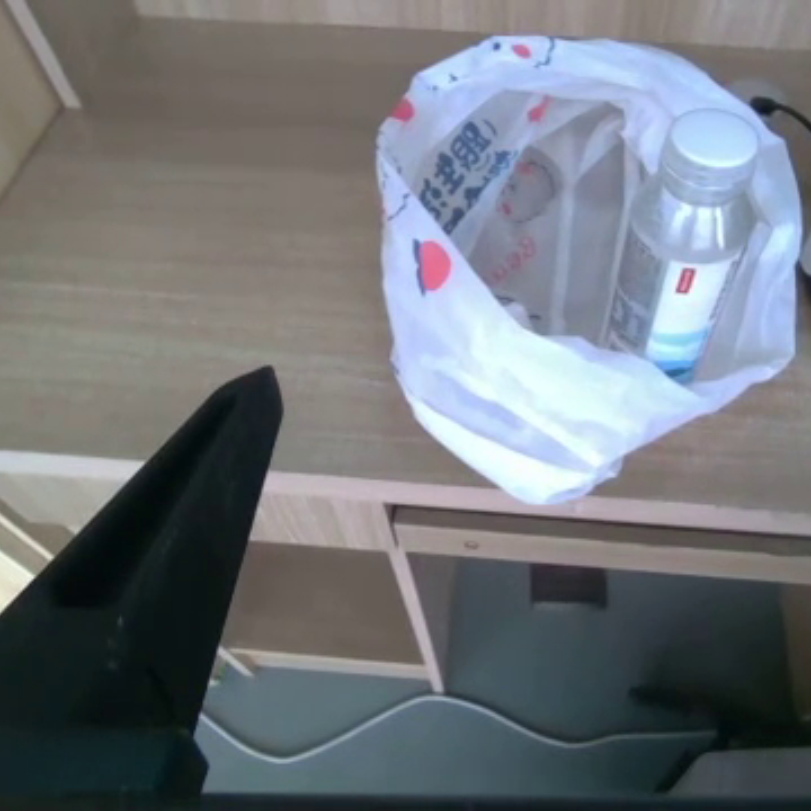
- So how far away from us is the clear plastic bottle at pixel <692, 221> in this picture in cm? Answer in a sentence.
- The camera sees the clear plastic bottle at pixel <692, 221> at a depth of 32.1 centimeters.
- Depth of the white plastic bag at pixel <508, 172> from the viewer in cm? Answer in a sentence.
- The distance between the lens and the white plastic bag at pixel <508, 172> is 52.9 centimeters.
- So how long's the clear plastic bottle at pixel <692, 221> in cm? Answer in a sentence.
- The estimate for the length of the clear plastic bottle at pixel <692, 221> is 12.1 centimeters.
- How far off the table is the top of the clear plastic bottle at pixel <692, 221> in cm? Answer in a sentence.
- Measured up from the table, the highest point of the clear plastic bottle at pixel <692, 221> is at 19.7 centimeters.
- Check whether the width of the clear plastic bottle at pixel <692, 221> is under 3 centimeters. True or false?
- false
